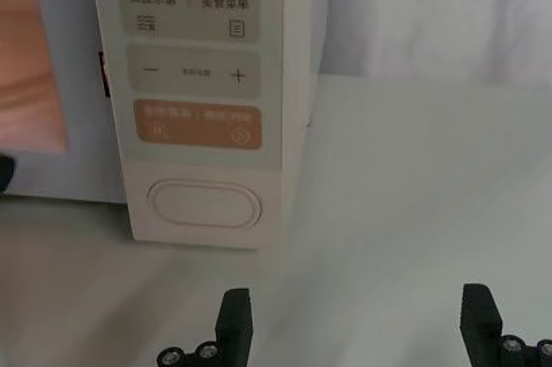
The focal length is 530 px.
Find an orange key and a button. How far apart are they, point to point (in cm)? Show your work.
Orange key: pixel (199, 126), depth: about 24.2 cm
Button: pixel (201, 201), depth: about 26.4 cm
Offset across the image: about 3.8 cm
Depth offset = 26.4 - 24.2 = 2.2 cm
Distance = sqrt(offset across the image^2 + depth offset^2) = sqrt(3.8^2 + 2.2^2) = 4.4 cm
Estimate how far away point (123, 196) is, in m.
0.296
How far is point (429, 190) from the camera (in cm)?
35.9
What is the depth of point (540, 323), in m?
0.267
